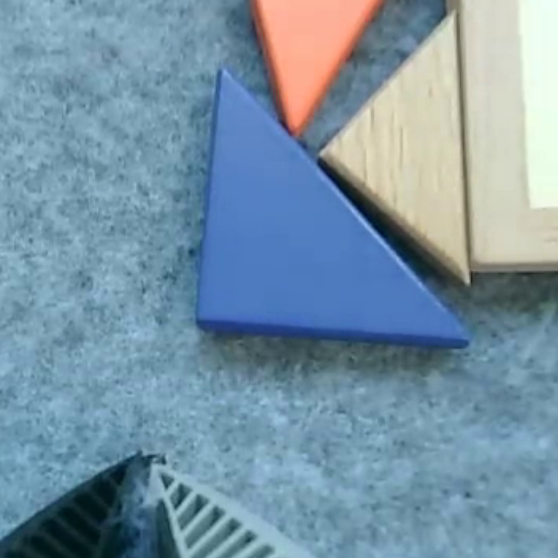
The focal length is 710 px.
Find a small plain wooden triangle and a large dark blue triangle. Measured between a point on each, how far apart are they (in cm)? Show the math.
Small plain wooden triangle: at (412, 151), depth ~ 12.0 cm
Large dark blue triangle: at (290, 240), depth ~ 11.9 cm
Offset in the image plane ~ 2.5 cm
Depth offset = 12.0 - 11.9 = 0.1 cm
Total distance = sqrt(offset in the image plane**2 + depth offset**2) = sqrt(2.5**2 + 0.1**2) = 2.5 cm
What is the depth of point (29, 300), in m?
0.13
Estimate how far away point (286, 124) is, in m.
0.12
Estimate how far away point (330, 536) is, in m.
0.13
